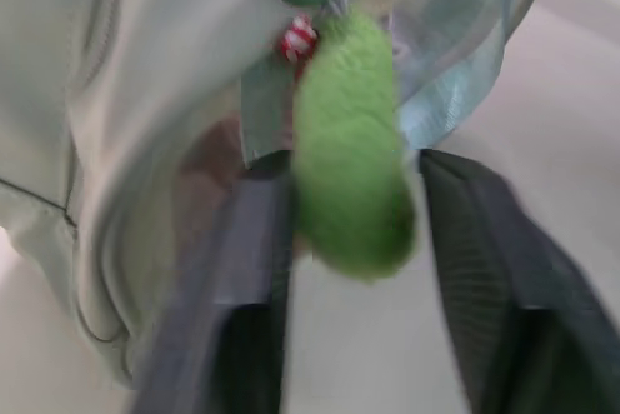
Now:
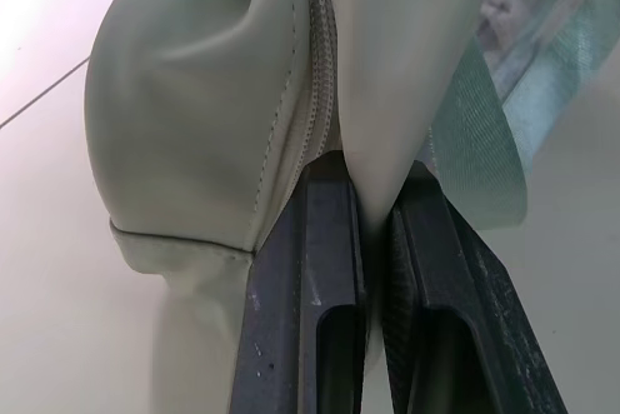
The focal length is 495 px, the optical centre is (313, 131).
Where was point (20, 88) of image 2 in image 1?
out of view
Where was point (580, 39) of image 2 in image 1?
[454, 89]
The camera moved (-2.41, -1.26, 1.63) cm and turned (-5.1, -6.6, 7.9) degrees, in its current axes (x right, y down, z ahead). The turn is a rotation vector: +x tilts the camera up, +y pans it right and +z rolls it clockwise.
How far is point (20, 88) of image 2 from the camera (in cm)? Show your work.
Match in image 1: out of view, so can't triangulate
Depth ≈ 25.2 cm
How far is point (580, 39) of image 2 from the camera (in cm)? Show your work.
Match in image 1: (454, 89)
Lens distortion: small
With the camera's turn undone = (454, 89) rotated by (5.1, 6.6, -7.9) degrees = (510, 17)
Shift in x = 510 − 580 = -70 px
Pixels from centre = 510 − 313 = 197 px
Depth = (focal length × move right − pixels from centre × move ahead) ÷ shift = (495 × (-2.41) − 197 × 1.63) ÷ (-70) = (-1192.95 − 321.11) ÷ (-70) = -1514.06 ÷ (-70) = 21.6 cm
